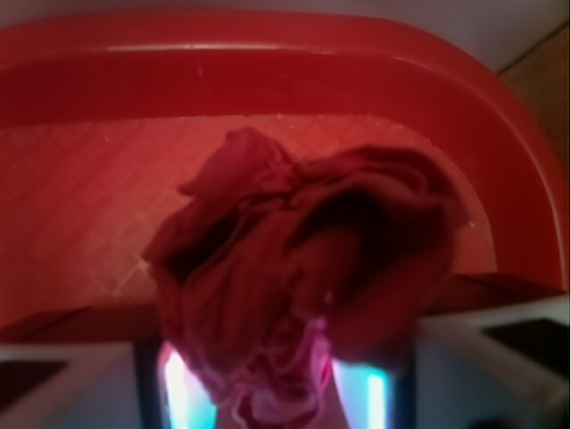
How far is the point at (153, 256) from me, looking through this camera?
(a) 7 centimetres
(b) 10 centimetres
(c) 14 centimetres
(a) 7 centimetres
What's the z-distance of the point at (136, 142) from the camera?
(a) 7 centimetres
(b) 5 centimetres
(a) 7 centimetres
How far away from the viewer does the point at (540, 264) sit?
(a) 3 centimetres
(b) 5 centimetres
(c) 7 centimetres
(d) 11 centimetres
(c) 7 centimetres
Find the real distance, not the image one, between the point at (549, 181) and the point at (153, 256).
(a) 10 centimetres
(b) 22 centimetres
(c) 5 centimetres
(a) 10 centimetres
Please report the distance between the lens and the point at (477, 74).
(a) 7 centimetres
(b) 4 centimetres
(a) 7 centimetres
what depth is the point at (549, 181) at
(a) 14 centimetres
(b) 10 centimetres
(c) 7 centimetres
(c) 7 centimetres
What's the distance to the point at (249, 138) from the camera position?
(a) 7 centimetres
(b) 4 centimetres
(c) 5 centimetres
(a) 7 centimetres
